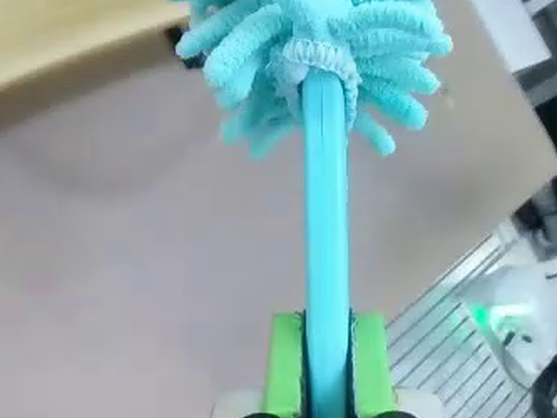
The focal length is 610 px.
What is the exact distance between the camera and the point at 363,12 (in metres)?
0.125

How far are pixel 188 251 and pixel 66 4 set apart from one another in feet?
1.043

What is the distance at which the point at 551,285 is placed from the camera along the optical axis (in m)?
0.979

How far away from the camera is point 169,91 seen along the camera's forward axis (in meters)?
0.762

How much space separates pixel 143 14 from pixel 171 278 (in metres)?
0.300

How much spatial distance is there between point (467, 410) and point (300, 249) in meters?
0.488

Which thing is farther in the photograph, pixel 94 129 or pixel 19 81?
pixel 94 129

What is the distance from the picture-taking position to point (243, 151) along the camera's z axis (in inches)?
31.00

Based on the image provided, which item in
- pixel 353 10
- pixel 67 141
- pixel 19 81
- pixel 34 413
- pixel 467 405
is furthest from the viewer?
pixel 467 405

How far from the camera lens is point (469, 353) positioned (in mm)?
1042

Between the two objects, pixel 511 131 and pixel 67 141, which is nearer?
pixel 67 141

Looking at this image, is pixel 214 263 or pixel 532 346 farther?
pixel 532 346

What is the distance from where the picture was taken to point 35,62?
526mm

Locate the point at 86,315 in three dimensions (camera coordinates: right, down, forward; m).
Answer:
(-0.214, 0.117, 0.644)

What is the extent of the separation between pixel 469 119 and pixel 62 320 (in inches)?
28.72

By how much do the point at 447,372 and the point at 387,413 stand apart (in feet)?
3.190

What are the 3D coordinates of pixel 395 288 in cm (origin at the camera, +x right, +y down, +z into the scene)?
(16.4, 11.2, 83.9)

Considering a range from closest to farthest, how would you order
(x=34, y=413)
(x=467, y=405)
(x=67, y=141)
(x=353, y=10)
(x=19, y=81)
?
1. (x=353, y=10)
2. (x=19, y=81)
3. (x=34, y=413)
4. (x=67, y=141)
5. (x=467, y=405)

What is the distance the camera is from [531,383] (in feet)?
3.545

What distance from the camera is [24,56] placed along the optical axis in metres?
0.523

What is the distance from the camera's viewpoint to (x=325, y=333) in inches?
5.21

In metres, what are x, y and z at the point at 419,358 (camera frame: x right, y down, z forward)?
(0.237, 0.256, 0.995)

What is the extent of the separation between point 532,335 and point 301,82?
41.64 inches
